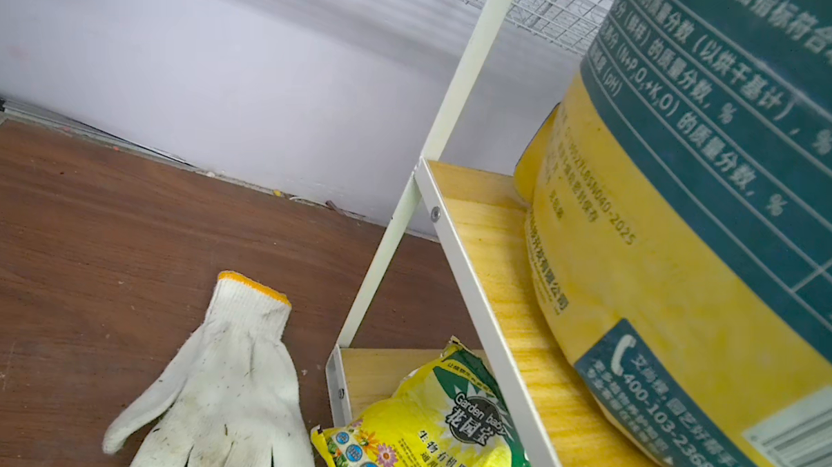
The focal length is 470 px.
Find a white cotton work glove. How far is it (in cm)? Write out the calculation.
Pixel: (224, 392)
Opposite edges: (106, 432), (299, 411)
Apparent size = √((299 - 106)² + (432 - 411)²) = 194 px
Real size ≈ 12.3 cm
Distance = focal length × real size / apparent size = 470 × 12.3 / 194 = 29.8 cm
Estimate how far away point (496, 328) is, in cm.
18.4
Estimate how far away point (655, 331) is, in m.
0.142
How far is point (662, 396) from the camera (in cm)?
14.4
